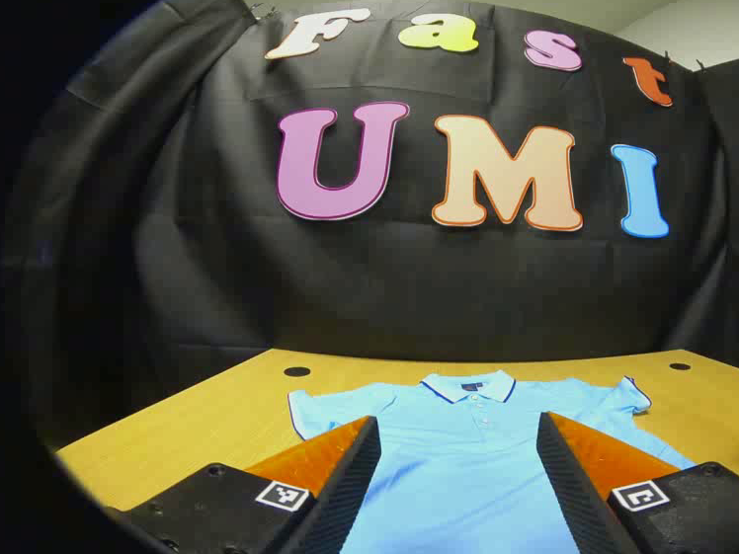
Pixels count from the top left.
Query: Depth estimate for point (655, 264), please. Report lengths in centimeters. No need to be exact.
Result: 52 cm
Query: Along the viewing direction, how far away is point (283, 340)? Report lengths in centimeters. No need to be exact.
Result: 74 cm
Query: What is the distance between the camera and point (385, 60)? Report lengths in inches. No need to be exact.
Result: 27 in
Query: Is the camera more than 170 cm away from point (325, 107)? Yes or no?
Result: No
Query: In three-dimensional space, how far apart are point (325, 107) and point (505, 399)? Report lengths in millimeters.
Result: 831 mm
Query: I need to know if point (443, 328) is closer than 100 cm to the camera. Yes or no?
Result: Yes
